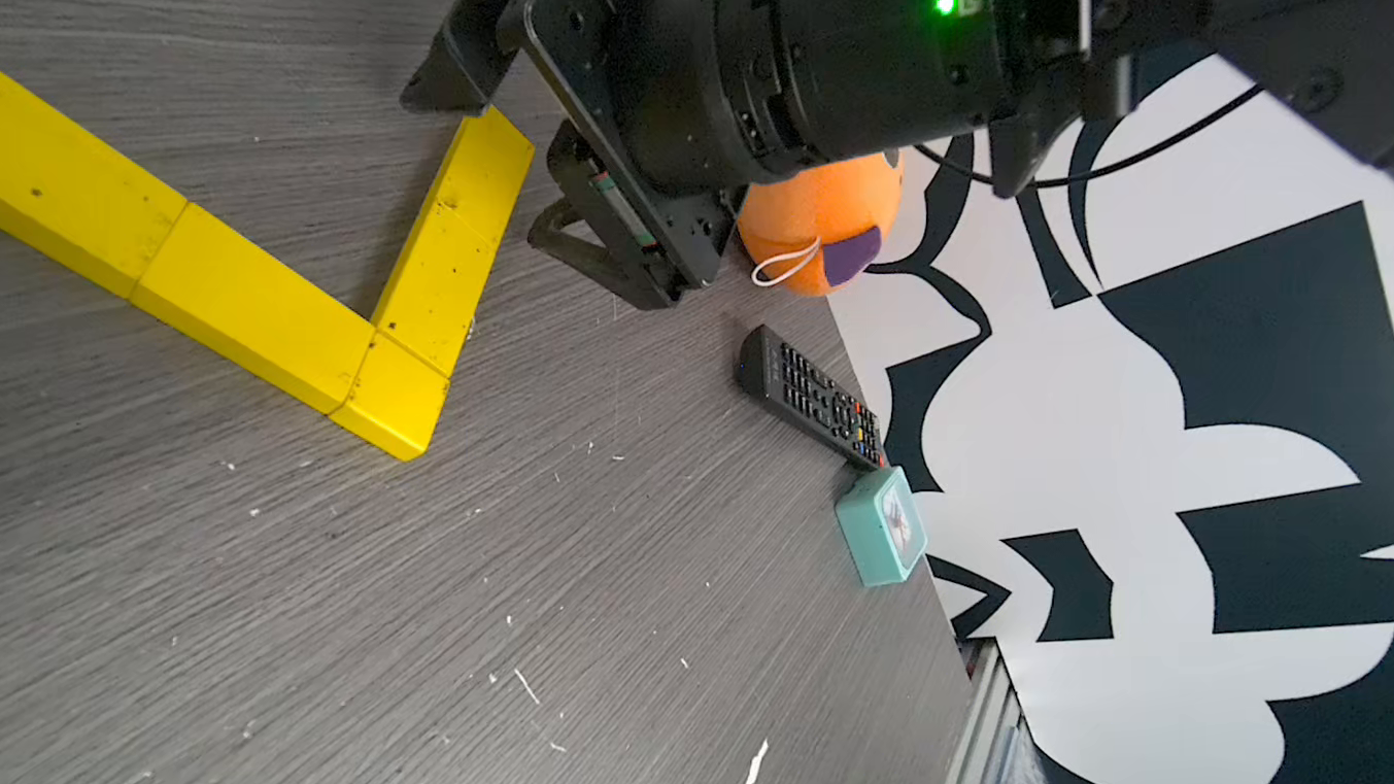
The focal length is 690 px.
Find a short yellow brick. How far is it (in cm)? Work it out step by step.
Pixel: (223, 291)
Edges: (231, 359), (287, 268)
Span in the image = sqrt((287 - 231)^2 + (359 - 268)^2) = 107 px
Actual span ≈ 3.2 cm
Depth = focal length * actual span / span in the image = 690 * 3.2 / 107 = 20.6 cm
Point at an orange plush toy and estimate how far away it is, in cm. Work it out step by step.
Pixel: (814, 222)
Edges: (747, 249), (897, 212)
Span in the image = sqrt((897 - 747)^2 + (249 - 212)^2) = 154 px
Actual span ≈ 8.3 cm
Depth = focal length * actual span / span in the image = 690 * 8.3 / 154 = 37.2 cm
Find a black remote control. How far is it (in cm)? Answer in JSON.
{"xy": [779, 376], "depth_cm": 41.4}
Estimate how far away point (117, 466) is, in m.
0.187
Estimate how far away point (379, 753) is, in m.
0.222
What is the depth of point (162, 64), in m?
0.216
